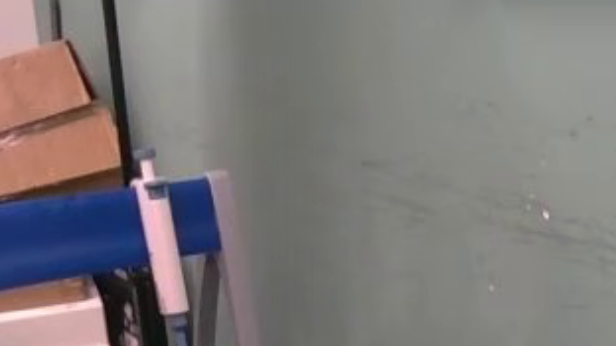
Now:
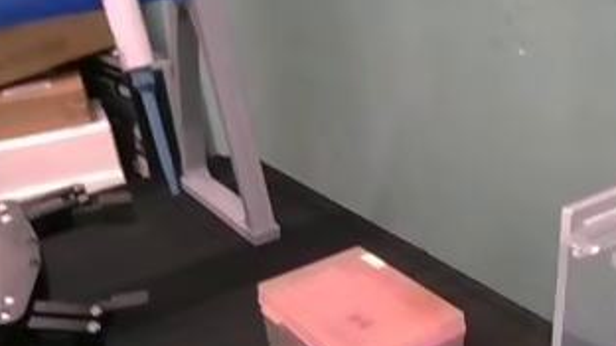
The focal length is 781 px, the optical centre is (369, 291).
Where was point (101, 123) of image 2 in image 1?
[94, 300]
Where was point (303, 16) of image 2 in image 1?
[295, 229]
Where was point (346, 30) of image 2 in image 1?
[335, 247]
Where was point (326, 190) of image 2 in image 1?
out of view
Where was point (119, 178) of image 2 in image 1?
out of view
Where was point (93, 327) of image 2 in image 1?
out of view
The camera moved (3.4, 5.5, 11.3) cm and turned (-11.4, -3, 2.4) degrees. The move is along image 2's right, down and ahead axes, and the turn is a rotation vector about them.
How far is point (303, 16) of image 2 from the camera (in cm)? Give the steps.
Same point in image 1: (295, 229)
Lens distortion: small
Corrected for the turn = (295, 229) rotated by (11.4, 3, -2.4) degrees = (328, 71)
Parallax in y = 71 - 16 = 55 px
Pixels from centre = 71 - 291 = -220 px
Depth = (focal length * move down - pixels from centre * move ahead) / parallax = (781 * 5.5 - (-220) * 11.3) / 55 = (4295.5 - (-2486)) / 55 = 6781.5 / 55 = 123.3 cm
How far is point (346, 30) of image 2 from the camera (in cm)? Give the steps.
Same point in image 1: (335, 247)
Lens distortion: small
Corrected for the turn = (335, 247) rotated by (11.4, 3, -2.4) degrees = (370, 88)
Parallax in y = 88 - 30 = 58 px
Pixels from centre = 88 - 291 = -203 px
Depth = (focal length * move down - pixels from centre * move ahead) / parallax = (781 * 5.5 - (-203) * 11.3) / 58 = (4295.5 - (-2293.9)) / 58 = 6589.4 / 58 = 113.6 cm
